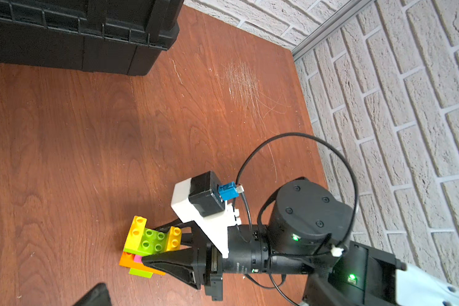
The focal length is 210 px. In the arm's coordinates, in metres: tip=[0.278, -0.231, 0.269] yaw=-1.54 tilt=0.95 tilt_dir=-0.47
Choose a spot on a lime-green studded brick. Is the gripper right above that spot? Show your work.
Lime-green studded brick: pixel (154, 240)
Going straight down, the gripper lands at: (112, 258)
Offset right in the picture ≈ 0.042 m
Offset up in the picture ≈ 0.022 m
Picture right, in the arm's axes = (cos(yaw), sin(yaw)) = (cos(-1.54), sin(-1.54)) = (0.031, -1.000)
Picture up, in the arm's axes = (-sin(yaw), cos(yaw)) = (1.000, 0.031)
Move = offset right × picture right + offset up × picture up = 0.042 × (0.031, -1.000) + 0.022 × (1.000, 0.031) = (0.023, -0.041) m
New position = tip + move = (0.278, -0.231) + (0.023, -0.041) = (0.301, -0.272) m
Length of the move = √(0.023² + (-0.041)²) = 0.047 m
Lined up (within 0.02 m)? 0.047 ≥ 0.02, so no
